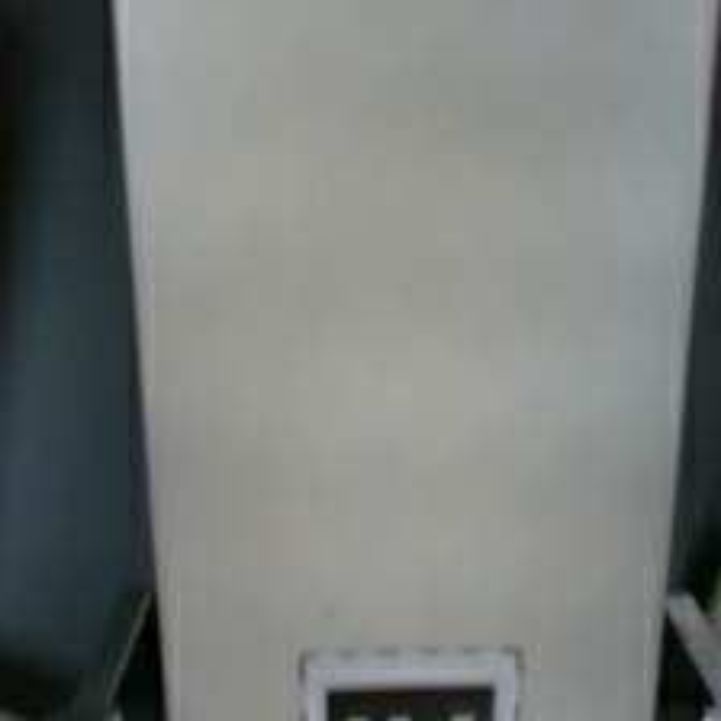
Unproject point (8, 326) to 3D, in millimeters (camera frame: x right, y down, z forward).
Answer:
(-138, -6, 196)

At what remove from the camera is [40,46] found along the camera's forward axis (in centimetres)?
18.1

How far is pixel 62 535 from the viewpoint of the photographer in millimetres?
212

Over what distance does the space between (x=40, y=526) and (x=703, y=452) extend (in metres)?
0.292

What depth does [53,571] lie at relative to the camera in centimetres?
21.4

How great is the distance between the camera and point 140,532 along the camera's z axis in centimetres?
21.6

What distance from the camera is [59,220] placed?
0.192 m

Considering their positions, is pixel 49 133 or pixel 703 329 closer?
pixel 49 133

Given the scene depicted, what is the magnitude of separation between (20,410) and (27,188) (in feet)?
0.165

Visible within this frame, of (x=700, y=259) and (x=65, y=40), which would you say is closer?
(x=65, y=40)

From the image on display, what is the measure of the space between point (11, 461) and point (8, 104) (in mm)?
79

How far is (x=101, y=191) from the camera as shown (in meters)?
0.192

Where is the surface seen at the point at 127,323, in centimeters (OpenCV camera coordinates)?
(-9.4, -0.7, 20.1)

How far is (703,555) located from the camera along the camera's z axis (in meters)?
0.245

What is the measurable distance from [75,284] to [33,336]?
0.068ft

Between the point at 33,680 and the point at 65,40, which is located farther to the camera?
the point at 33,680

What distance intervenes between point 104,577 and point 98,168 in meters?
0.097

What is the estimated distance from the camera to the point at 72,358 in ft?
0.659

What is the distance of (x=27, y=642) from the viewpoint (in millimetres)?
217

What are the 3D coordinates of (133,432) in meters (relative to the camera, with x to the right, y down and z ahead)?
(-0.095, 0.018, 0.209)

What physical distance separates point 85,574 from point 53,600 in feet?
0.050
